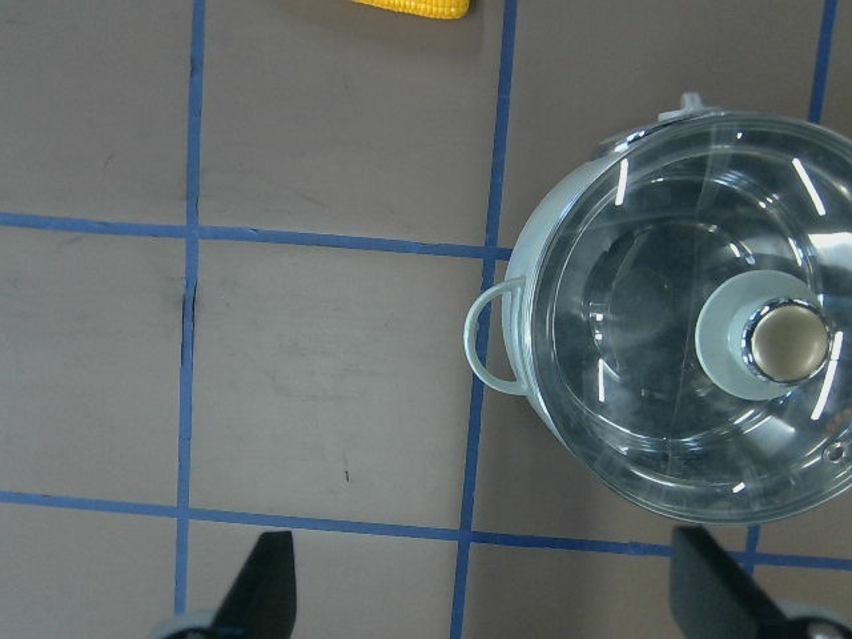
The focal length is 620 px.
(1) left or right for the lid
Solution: right
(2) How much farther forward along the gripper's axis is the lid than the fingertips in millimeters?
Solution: about 296 millimeters
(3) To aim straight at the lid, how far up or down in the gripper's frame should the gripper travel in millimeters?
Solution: up 17 millimeters
